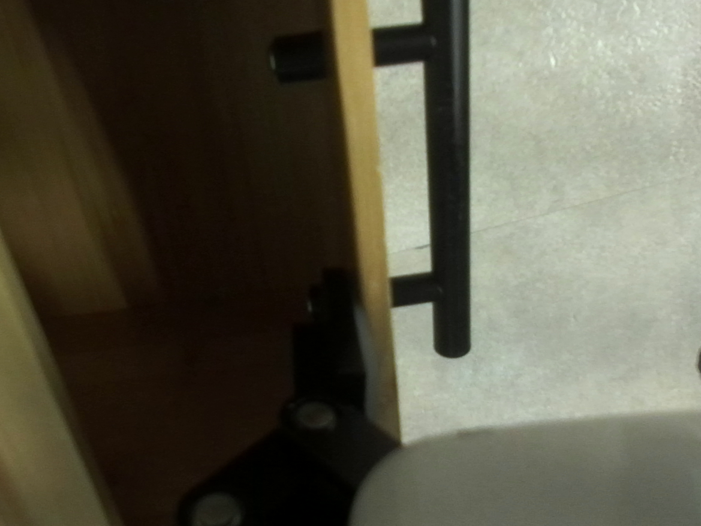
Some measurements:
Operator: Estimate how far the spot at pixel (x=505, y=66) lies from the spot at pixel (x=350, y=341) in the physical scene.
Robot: Approximately 17.7 cm.
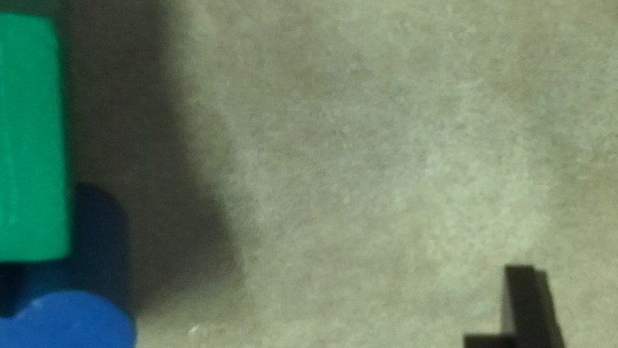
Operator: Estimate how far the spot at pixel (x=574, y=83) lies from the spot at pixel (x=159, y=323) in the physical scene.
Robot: Approximately 10.7 cm.
